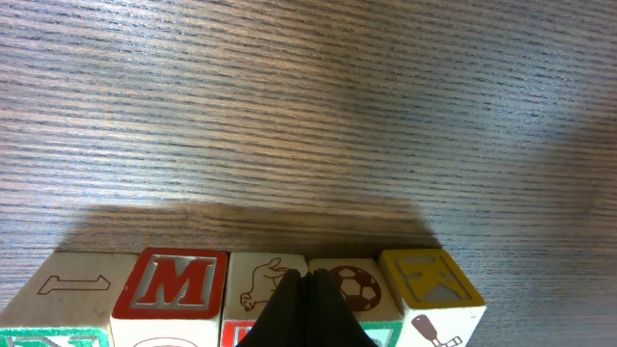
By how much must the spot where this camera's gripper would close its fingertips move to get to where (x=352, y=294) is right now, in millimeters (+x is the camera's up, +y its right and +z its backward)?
(-8, 16, -13)

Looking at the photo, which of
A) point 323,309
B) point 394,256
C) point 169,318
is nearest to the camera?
point 323,309

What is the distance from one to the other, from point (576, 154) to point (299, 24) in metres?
0.115

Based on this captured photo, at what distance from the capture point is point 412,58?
0.093 metres

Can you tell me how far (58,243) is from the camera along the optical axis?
108mm

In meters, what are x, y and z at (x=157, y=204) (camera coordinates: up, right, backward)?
(-0.010, -0.051, -0.106)

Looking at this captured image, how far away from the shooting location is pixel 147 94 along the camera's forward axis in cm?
8.9

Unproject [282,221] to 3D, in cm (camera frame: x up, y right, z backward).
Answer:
(-1.7, -1.0, -11.5)

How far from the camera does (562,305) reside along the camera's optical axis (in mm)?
166

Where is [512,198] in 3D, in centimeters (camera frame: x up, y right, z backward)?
(-0.9, 8.2, -12.5)

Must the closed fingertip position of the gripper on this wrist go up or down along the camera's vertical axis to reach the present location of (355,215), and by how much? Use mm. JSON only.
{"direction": "up", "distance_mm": 18}

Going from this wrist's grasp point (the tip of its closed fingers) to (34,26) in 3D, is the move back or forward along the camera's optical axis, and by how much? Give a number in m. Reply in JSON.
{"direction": "back", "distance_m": 0.018}

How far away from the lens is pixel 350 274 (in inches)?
4.54

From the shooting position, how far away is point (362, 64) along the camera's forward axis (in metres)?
0.092

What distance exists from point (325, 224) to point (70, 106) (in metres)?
0.088

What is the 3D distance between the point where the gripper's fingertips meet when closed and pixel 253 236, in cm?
3.1

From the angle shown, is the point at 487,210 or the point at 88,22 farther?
the point at 487,210

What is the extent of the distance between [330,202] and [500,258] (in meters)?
0.089

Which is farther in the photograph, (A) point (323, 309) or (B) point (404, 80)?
(B) point (404, 80)

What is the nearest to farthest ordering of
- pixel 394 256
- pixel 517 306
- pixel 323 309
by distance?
pixel 323 309 < pixel 394 256 < pixel 517 306

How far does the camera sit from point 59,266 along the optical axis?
0.338 feet

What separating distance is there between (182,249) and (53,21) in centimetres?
7.8

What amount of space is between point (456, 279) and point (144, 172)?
0.116m

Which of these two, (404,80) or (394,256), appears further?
(394,256)

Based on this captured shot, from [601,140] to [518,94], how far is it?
0.045 meters

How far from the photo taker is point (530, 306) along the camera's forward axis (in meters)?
0.163

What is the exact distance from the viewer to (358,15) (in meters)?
0.086
